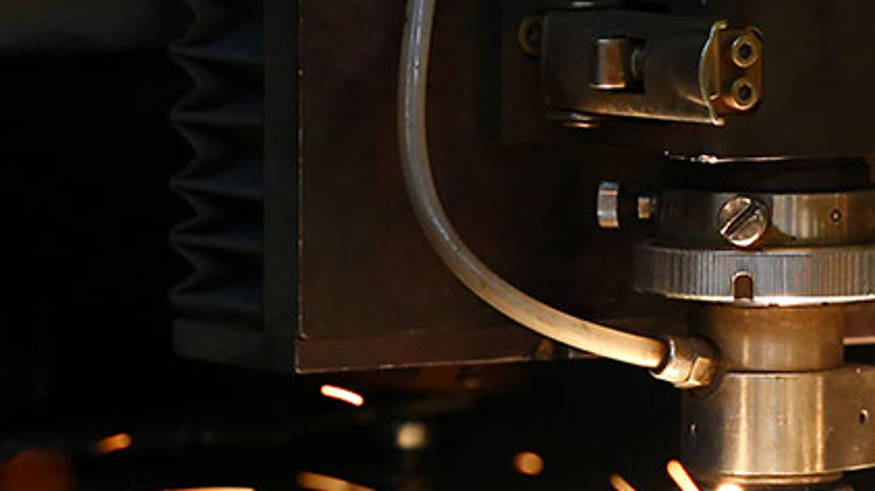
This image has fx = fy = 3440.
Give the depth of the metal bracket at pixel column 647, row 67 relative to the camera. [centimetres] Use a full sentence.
The metal bracket at pixel column 647, row 67 appears at a camera distance of 73.9 cm.
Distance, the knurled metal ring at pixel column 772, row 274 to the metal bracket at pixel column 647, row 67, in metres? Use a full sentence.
The real-world distance between the knurled metal ring at pixel column 772, row 274 and the metal bracket at pixel column 647, row 67 is approximately 0.053 m.
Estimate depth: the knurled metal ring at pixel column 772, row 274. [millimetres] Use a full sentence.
The knurled metal ring at pixel column 772, row 274 appears at a camera distance of 748 mm.
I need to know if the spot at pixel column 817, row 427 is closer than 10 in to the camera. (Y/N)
N
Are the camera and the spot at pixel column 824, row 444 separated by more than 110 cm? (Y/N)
N
